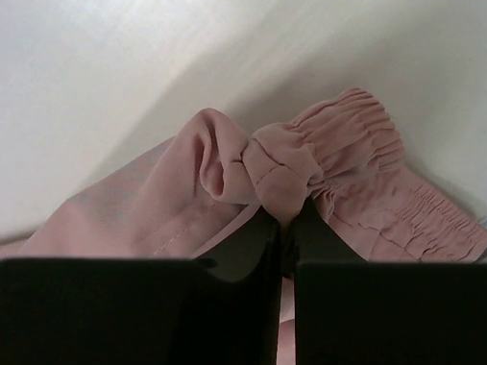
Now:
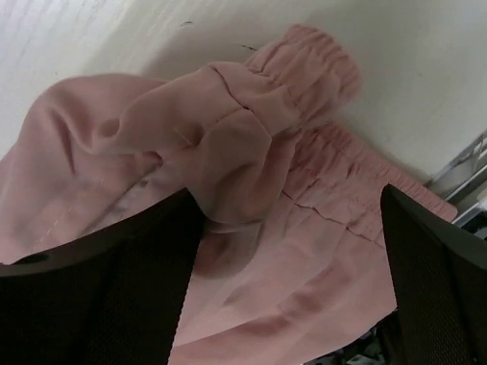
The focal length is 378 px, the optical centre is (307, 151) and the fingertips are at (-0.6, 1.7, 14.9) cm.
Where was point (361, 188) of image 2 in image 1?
[420, 218]
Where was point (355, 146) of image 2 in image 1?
[416, 182]
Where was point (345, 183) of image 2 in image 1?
[405, 212]
